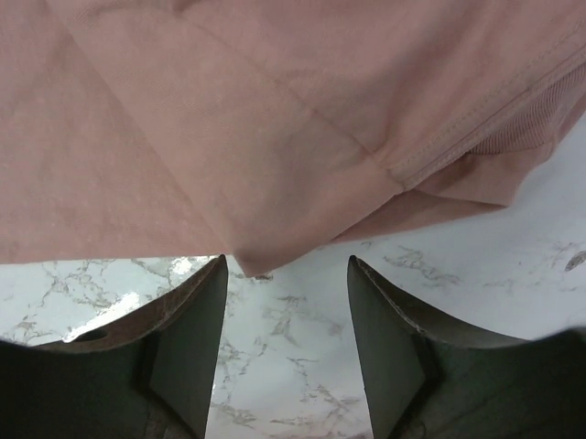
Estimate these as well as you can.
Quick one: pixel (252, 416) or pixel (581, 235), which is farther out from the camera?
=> pixel (252, 416)
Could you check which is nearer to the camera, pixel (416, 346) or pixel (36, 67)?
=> pixel (416, 346)
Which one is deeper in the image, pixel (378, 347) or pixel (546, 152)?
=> pixel (546, 152)
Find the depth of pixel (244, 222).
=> 0.148 meters
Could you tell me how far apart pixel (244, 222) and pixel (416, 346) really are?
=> 0.092 meters
